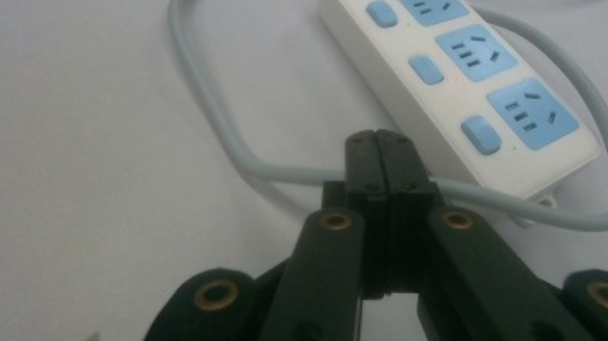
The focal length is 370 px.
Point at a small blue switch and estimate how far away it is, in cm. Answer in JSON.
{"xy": [482, 135], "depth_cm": 16.0}
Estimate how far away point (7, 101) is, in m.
0.177
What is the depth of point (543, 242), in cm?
17.2
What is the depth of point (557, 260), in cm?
16.8
